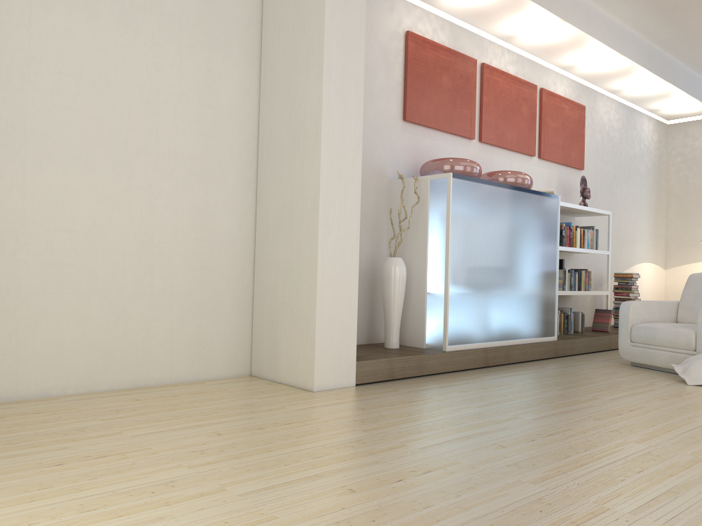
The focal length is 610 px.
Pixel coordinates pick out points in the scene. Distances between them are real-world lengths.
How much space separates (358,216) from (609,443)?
2.04 metres

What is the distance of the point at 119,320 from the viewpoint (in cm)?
370

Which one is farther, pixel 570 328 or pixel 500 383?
pixel 570 328

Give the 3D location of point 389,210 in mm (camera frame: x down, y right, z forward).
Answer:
(-450, 327, 5220)

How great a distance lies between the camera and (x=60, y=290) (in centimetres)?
348

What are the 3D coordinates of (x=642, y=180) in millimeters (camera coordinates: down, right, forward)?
(-1186, 4186, 8725)

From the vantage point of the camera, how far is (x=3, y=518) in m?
1.78

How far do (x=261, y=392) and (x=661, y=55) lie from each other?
259 inches

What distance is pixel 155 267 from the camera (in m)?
3.86

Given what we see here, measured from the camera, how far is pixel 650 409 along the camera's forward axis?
3.58m

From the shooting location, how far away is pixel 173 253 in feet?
12.9

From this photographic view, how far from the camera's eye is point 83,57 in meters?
3.55

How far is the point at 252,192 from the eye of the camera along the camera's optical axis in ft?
14.2

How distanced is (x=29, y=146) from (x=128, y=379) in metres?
1.47

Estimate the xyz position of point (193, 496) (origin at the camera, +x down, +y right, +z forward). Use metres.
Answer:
(0.77, -0.52, 1.99)

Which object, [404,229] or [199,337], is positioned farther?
[404,229]

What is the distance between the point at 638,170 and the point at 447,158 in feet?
16.0

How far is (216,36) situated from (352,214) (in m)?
1.54

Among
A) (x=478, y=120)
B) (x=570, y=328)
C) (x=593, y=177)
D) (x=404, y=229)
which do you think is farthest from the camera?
(x=593, y=177)

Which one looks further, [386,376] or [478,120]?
[478,120]

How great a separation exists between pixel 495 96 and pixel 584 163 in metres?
1.93

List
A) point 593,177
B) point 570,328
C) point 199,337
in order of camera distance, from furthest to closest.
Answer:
point 593,177 > point 570,328 > point 199,337

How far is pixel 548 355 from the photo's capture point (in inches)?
223
